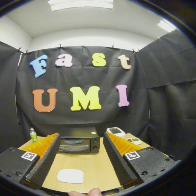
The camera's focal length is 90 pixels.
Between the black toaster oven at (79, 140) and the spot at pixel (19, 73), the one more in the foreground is the black toaster oven at (79, 140).
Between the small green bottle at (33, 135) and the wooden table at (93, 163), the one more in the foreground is the wooden table.
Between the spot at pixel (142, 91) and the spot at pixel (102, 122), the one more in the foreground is the spot at pixel (102, 122).
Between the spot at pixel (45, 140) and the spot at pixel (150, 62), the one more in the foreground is the spot at pixel (45, 140).
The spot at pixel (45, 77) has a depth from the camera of 95.0 cm.
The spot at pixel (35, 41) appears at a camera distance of 103.0 cm.
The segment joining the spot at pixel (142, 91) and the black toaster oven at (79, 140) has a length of 109.2 cm.
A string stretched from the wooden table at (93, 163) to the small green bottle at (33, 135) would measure 56.2 cm.
